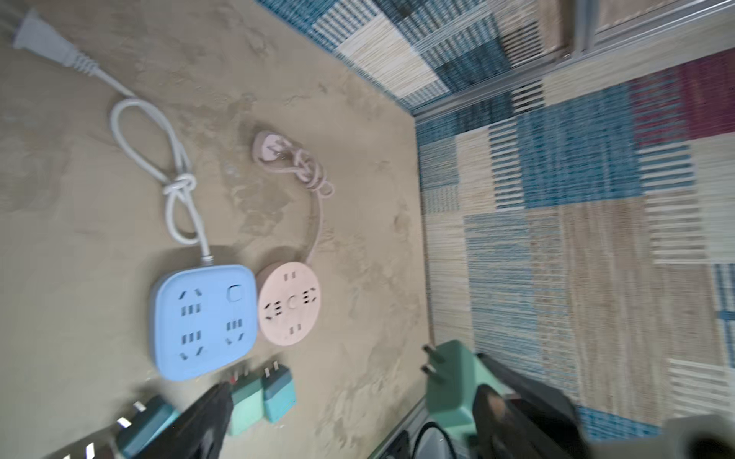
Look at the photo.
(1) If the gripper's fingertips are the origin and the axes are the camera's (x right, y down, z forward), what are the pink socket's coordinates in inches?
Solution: (-3.3, 2.2, 9.6)
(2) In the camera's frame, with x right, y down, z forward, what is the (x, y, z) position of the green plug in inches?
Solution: (2.2, 3.3, 5.7)
